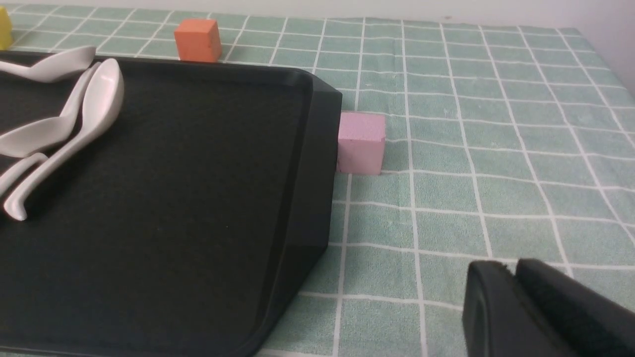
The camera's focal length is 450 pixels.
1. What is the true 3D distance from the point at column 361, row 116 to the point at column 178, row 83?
19.9 cm
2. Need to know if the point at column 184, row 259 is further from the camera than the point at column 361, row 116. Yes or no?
no
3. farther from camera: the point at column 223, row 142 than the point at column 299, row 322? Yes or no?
yes
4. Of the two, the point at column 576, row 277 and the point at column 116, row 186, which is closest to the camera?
the point at column 576, row 277
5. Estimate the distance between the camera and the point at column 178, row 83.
44.3 cm
